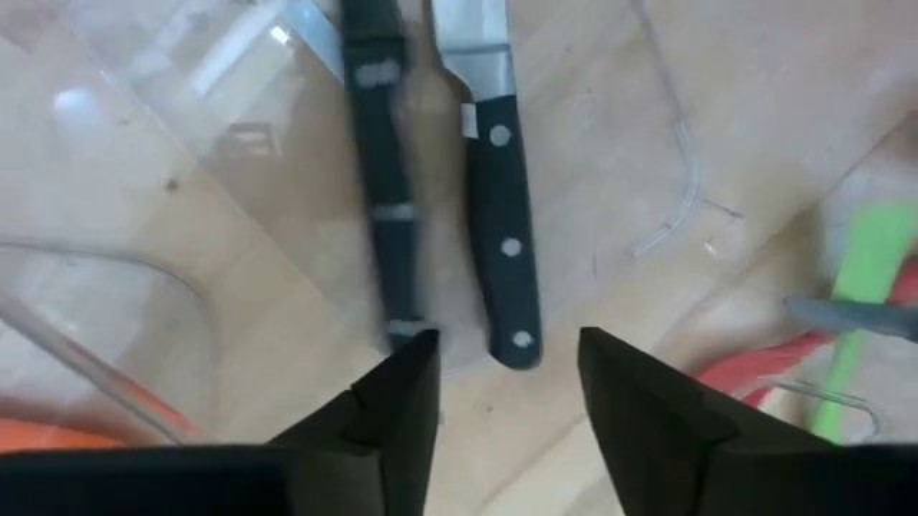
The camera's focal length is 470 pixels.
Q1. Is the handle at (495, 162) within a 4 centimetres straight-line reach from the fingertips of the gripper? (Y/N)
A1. N

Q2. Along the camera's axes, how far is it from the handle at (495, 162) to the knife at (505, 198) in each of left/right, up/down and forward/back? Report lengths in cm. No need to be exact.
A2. 0 centimetres to the right, 1 centimetre down, 0 centimetres forward

